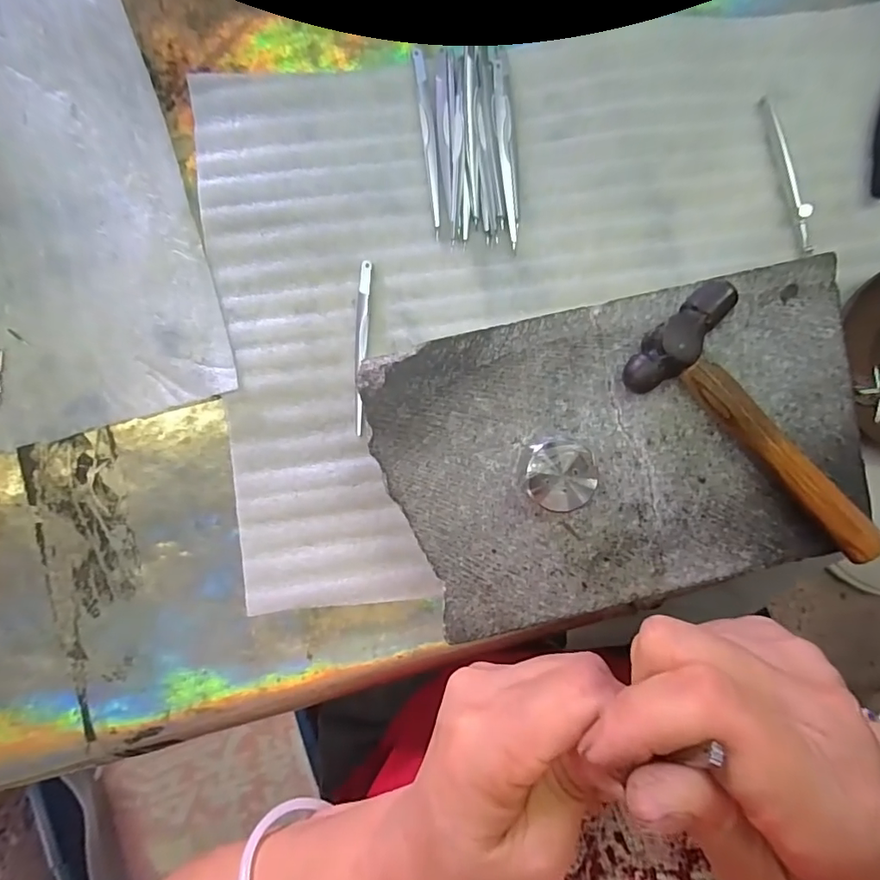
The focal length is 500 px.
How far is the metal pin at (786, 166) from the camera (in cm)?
30.3
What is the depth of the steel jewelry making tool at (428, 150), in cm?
29.7
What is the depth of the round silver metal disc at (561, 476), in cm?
24.0
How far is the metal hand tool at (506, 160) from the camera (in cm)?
29.7
